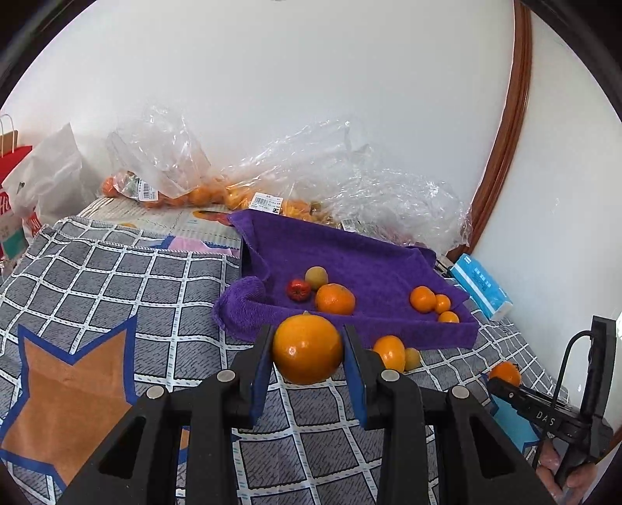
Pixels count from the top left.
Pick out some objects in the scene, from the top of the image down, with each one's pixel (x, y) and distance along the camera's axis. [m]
- clear plastic bag: [156, 160]; 0.236 m
- clear plastic bag: [317, 171]; 0.427 m
- newspaper: [205, 224]; 0.329 m
- purple towel: [381, 276]; 0.359 m
- red apple: [297, 290]; 0.240 m
- blue tissue pack: [494, 303]; 0.359 m

